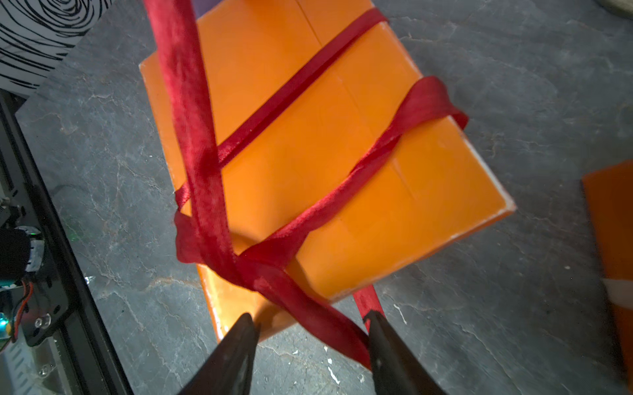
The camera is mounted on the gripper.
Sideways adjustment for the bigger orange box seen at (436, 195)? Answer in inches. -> Right: 2.0 inches
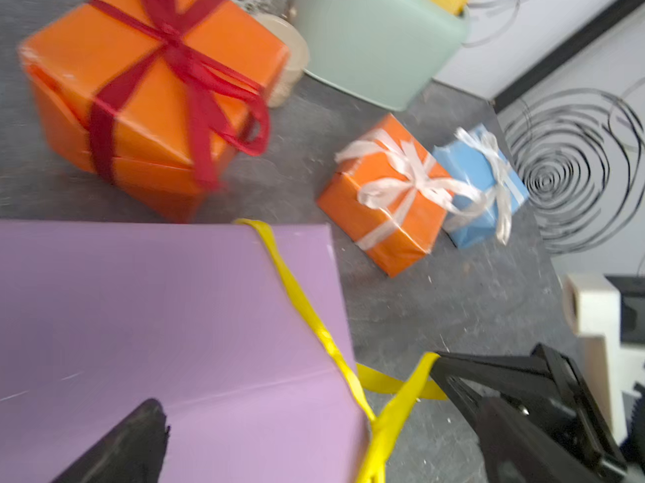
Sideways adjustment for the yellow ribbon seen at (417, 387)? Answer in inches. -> Right: 2.7 inches
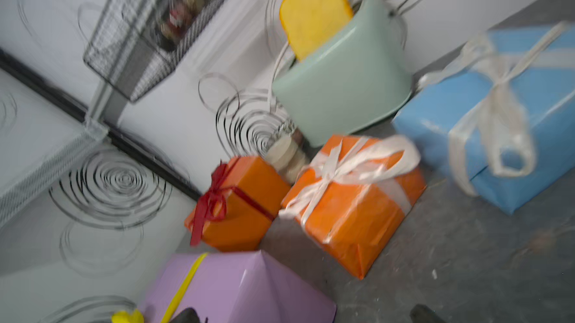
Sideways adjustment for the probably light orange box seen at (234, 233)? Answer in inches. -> Left: 5.3 inches
